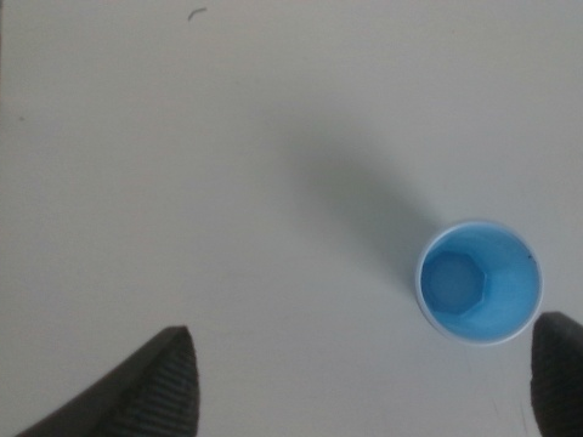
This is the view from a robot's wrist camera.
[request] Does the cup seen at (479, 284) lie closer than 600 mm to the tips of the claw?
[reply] Yep
